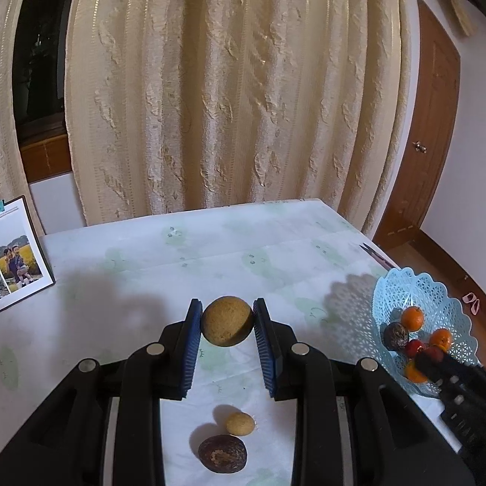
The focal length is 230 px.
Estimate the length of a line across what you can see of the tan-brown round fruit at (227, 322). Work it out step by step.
Actual span ≈ 2.7 cm
Edge pixels: (227, 295), (227, 347)
Span in pixels = 347 - 295 = 52 px
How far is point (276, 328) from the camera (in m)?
0.091
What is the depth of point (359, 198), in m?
0.835
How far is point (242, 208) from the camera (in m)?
0.461
